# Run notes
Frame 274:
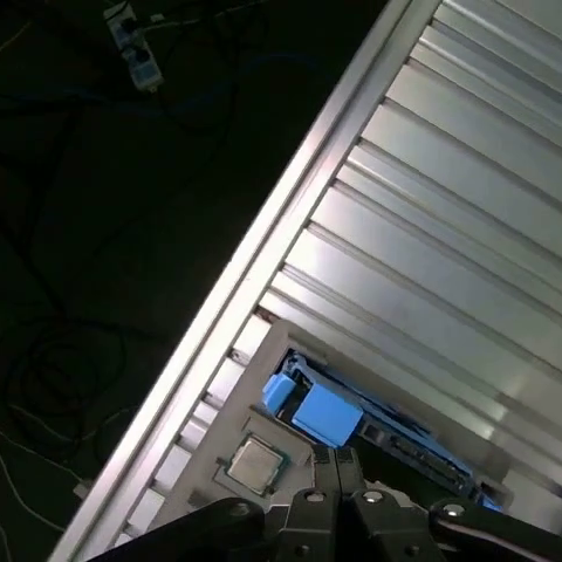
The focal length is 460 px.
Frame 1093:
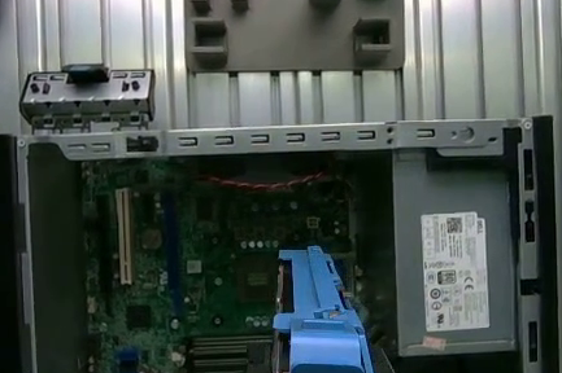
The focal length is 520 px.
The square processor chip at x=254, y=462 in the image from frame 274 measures four centimetres across.
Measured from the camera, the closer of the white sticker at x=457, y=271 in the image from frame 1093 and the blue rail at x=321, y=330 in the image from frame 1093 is the blue rail.
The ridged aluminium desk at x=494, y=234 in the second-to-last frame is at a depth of thirty-eight centimetres.
